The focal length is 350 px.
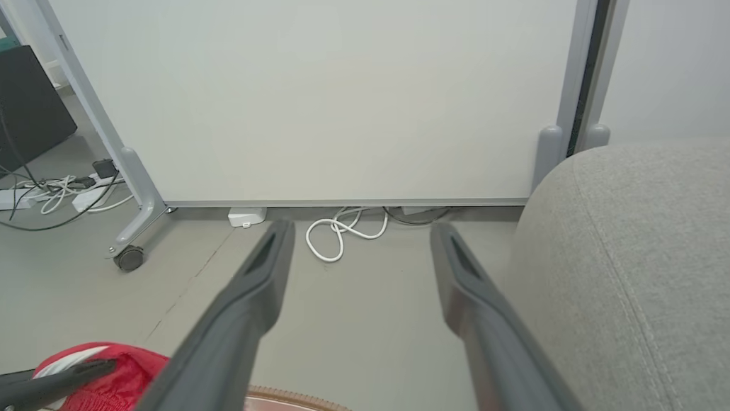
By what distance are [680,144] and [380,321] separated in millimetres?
495

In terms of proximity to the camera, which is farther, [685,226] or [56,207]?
[56,207]

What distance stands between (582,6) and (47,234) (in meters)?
1.463

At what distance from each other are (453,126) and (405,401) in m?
0.489

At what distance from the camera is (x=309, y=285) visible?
724 millimetres

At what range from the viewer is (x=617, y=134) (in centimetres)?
62.3

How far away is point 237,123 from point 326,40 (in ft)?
0.902

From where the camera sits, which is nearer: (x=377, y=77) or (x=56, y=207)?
(x=377, y=77)

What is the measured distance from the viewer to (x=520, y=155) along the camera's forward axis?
68.4cm

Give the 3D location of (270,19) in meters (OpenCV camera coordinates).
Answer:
(-0.167, -0.330, 0.615)

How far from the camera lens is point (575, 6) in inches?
20.55

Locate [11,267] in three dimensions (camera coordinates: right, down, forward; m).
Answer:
(-0.989, 0.173, 0.922)

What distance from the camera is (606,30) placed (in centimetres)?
53.2

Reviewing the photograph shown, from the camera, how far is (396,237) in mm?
812

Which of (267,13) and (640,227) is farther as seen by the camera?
(267,13)

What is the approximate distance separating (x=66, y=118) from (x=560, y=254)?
96.77 inches

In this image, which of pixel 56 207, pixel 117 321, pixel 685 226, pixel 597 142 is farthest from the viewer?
pixel 56 207

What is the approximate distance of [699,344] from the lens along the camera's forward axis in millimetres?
176

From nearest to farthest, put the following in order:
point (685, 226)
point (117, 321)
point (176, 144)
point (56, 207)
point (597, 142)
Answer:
point (685, 226) < point (597, 142) < point (117, 321) < point (176, 144) < point (56, 207)

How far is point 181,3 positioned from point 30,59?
5.801ft

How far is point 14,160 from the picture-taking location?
4.860ft

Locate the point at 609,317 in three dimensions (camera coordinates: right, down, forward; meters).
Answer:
(0.161, 0.073, 0.221)

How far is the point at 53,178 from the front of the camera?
1410 millimetres
